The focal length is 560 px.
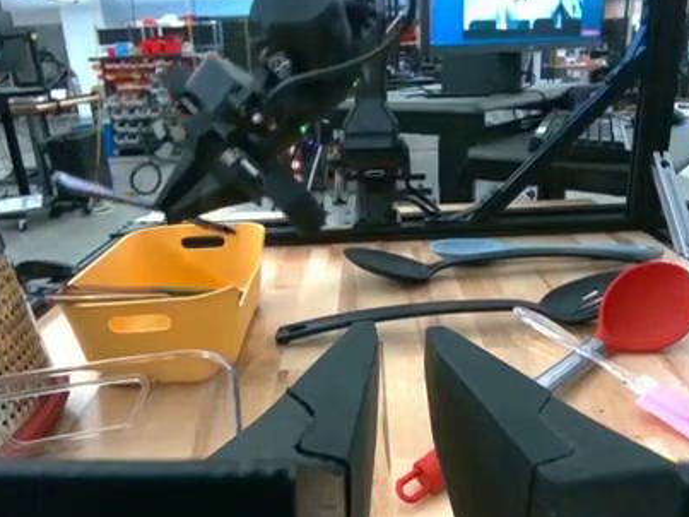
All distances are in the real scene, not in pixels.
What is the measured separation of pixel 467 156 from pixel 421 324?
1.854 ft

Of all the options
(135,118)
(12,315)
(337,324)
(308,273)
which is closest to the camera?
(12,315)

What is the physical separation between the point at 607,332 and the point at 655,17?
0.428m

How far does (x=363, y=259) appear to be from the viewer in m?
0.588

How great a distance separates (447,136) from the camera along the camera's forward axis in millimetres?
1008

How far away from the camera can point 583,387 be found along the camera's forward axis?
0.377 m

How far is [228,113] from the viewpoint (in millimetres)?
406

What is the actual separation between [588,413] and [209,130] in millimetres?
328

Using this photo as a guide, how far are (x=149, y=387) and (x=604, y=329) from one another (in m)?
0.336

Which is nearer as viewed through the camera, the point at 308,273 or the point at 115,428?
the point at 115,428

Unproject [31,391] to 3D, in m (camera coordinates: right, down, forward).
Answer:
(-0.197, 0.083, 0.350)

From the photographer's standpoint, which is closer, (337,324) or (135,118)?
(337,324)

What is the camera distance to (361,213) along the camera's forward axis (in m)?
0.707

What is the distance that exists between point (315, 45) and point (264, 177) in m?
0.103

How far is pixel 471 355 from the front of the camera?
0.090 metres

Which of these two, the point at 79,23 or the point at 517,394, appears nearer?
the point at 517,394

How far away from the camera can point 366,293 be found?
0.542 m

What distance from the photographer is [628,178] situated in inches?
27.62

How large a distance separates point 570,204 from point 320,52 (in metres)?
0.469

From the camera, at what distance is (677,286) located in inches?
16.15

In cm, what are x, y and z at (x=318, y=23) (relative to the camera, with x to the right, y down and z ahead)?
(-1.8, -16.6, 38.6)

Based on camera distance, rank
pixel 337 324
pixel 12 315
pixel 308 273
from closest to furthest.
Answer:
pixel 12 315, pixel 337 324, pixel 308 273

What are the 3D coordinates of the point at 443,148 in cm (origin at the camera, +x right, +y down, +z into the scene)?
(18.4, -20.4, 101.9)
